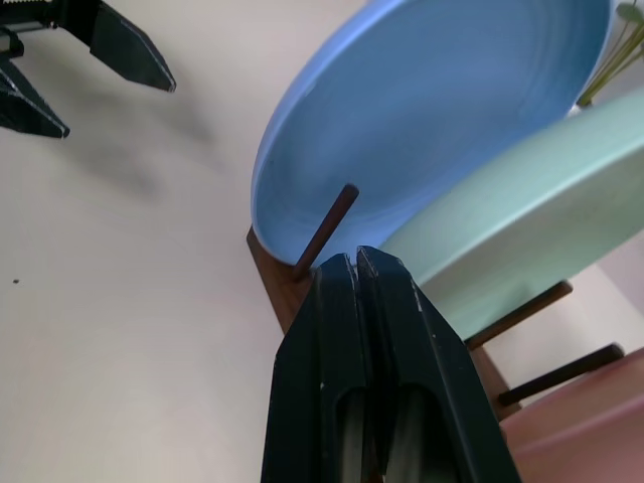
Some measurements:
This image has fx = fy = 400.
lens-to-pixel (x=465, y=223) distance:
10.0 cm
lens-to-pixel (x=472, y=233) distance:
9.7 cm
lens-to-pixel (x=167, y=453) distance:
18.0 cm
lens-to-pixel (x=274, y=385) distance:
6.2 cm
lens-to-pixel (x=439, y=259) distance:
10.0 cm
